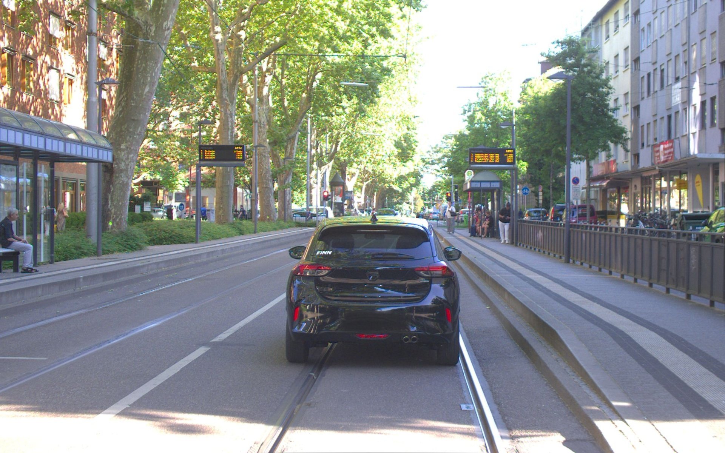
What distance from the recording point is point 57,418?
30.3 ft

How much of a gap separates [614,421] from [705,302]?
360 inches

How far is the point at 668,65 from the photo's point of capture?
69.2m

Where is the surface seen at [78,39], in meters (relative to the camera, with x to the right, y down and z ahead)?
(-16.23, -10.48, 74.56)

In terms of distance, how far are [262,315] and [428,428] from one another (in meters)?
9.18

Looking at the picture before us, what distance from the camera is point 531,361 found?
42.2 feet

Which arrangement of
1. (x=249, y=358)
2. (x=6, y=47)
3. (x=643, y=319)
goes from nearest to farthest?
(x=249, y=358), (x=643, y=319), (x=6, y=47)

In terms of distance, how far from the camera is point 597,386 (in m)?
10.3

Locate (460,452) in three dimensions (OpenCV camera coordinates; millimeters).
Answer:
(641, 1454, 8222)

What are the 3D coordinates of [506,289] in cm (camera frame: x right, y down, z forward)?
(248, 113, 2189)

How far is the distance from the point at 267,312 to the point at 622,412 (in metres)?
10.2

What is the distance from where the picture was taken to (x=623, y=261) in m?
25.0

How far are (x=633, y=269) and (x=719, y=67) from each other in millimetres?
35768

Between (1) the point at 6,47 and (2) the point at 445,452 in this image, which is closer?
(2) the point at 445,452

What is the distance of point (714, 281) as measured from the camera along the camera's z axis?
17153 mm

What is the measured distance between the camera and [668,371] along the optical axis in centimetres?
1040

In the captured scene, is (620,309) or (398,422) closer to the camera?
(398,422)

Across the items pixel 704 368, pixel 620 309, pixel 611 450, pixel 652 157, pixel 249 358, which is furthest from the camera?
pixel 652 157

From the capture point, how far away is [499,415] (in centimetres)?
954

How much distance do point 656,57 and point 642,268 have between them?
52.5 meters

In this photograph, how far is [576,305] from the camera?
1615 cm

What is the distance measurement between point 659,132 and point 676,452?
2612 inches

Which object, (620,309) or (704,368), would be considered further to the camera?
(620,309)
